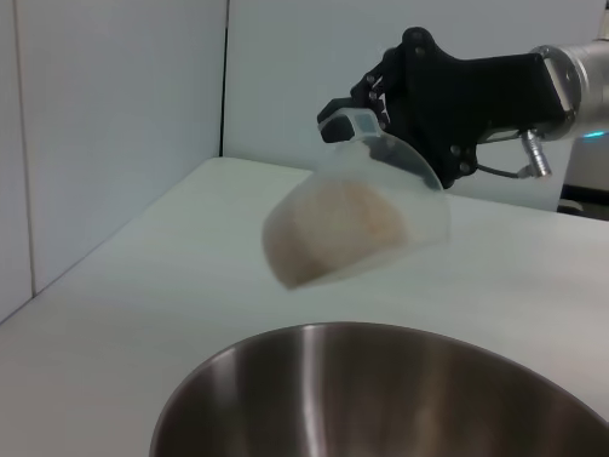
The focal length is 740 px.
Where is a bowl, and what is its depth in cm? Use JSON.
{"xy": [349, 405], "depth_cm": 41.1}
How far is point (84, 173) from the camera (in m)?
0.64
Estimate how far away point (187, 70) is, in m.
0.80
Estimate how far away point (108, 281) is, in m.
0.63
